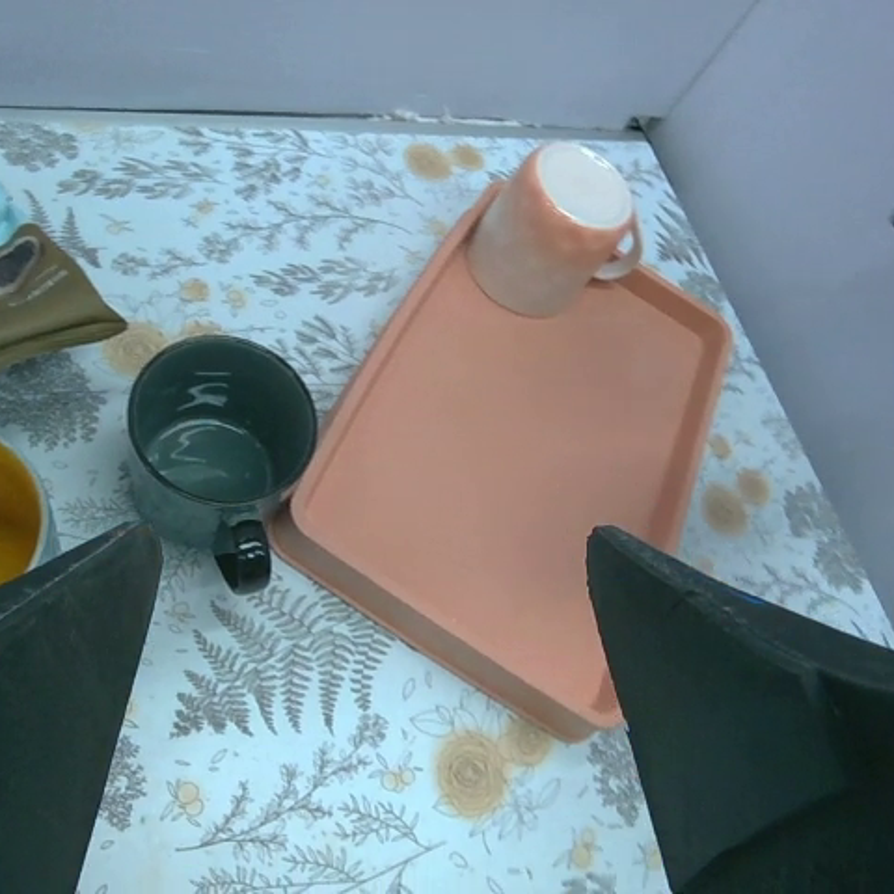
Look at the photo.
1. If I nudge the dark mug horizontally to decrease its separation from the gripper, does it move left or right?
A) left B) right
B
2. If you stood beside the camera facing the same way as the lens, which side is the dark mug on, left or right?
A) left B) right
A
